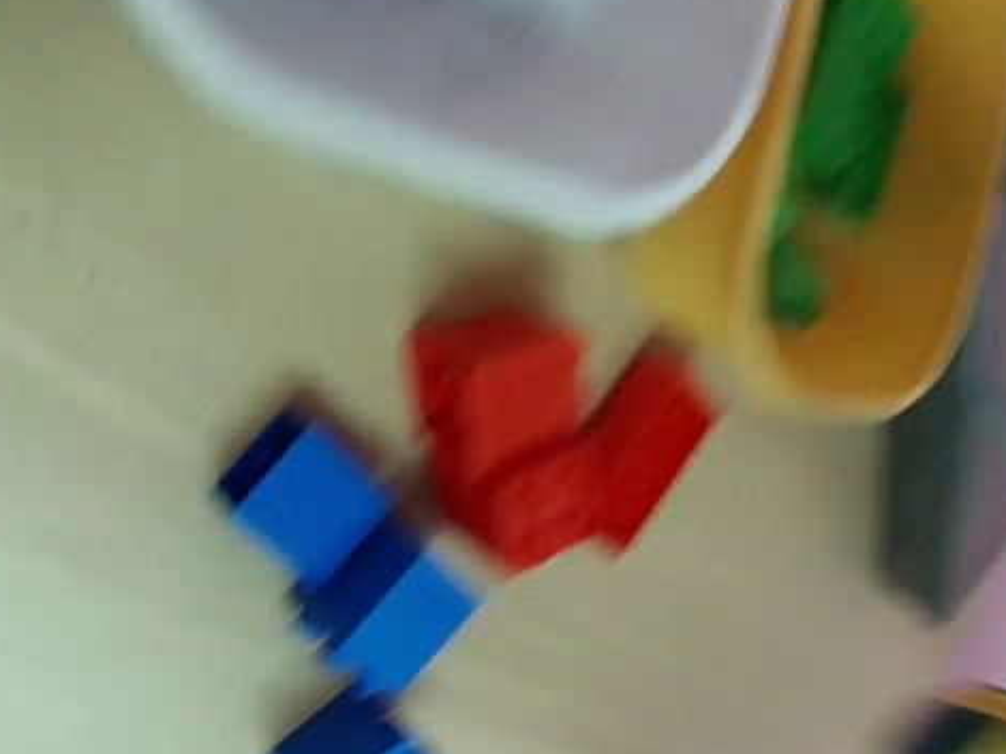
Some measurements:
is the glossy blue plastic brick at 390,609 thinner than 9 cm across
(yes/no)

yes

Which would the camera see as farther away: the yellow tray at 889,328 or the white tray at 568,84?

yellow tray

What depth does the camera see the glossy blue plastic brick at 390,609 at (centimetres)? Digits only.

23.9

